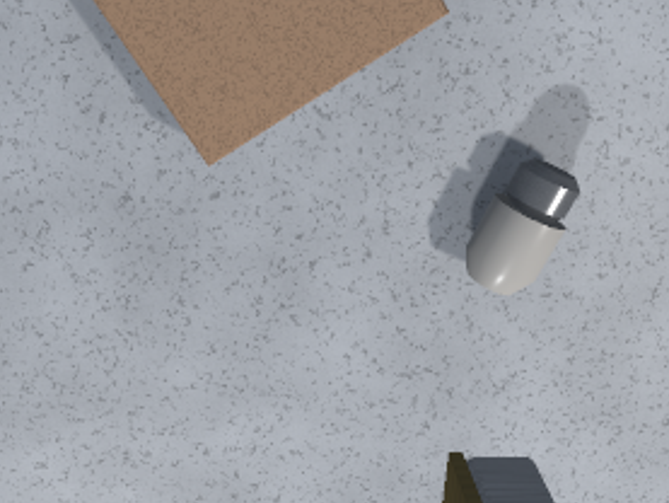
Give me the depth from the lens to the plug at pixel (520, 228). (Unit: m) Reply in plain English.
0.269 m from the camera.

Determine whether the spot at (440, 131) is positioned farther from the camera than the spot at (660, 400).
no

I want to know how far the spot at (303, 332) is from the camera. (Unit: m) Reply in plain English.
About 0.296 m.

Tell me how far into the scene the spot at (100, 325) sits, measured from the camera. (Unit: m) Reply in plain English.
0.285 m from the camera.

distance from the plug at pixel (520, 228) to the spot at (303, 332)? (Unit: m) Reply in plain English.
Roughly 0.075 m.

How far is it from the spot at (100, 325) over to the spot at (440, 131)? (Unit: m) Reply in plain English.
Just about 0.122 m.

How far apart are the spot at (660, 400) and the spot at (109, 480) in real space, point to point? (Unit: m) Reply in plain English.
It comes to 0.187 m.

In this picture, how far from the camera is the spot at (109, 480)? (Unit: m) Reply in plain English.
Looks like 0.308 m.

